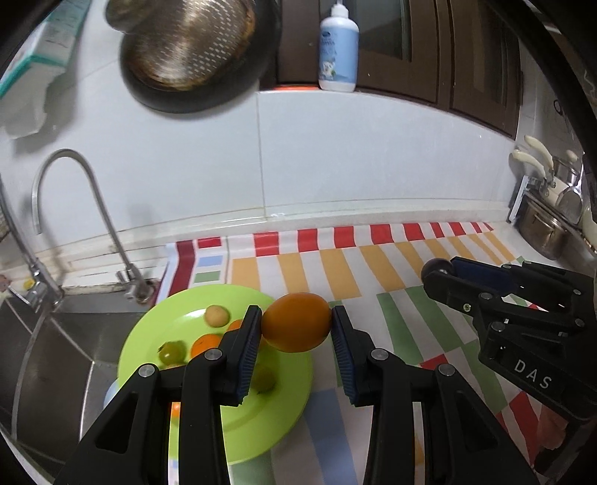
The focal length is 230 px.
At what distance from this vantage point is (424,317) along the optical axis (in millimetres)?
262

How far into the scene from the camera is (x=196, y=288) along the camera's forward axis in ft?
0.93

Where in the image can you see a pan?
[194, 60]

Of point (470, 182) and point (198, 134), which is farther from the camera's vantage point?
point (470, 182)

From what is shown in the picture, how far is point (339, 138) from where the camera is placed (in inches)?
12.47

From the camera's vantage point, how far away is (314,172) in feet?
1.14

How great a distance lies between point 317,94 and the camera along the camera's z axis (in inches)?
10.60

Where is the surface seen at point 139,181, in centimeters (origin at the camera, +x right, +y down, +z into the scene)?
(-25.2, -11.7, 29.3)

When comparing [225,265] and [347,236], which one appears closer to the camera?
[225,265]

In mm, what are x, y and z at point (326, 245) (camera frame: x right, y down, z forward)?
(52, -14, 388)

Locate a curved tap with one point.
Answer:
(93, 184)

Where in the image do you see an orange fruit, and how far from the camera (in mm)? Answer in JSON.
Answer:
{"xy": [297, 327], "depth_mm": 100}

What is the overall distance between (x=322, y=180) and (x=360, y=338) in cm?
31.1

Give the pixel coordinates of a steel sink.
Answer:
(56, 358)

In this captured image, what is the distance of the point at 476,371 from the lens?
186 mm

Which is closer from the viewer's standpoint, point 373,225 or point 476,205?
point 373,225

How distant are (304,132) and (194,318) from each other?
11.72 inches

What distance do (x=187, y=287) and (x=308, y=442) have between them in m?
0.26

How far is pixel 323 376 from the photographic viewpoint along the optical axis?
21.1 cm

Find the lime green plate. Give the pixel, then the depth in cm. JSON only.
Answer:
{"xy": [239, 425], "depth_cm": 16.2}

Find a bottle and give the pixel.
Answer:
(338,52)

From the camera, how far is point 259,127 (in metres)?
0.29

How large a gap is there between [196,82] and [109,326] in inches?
14.73
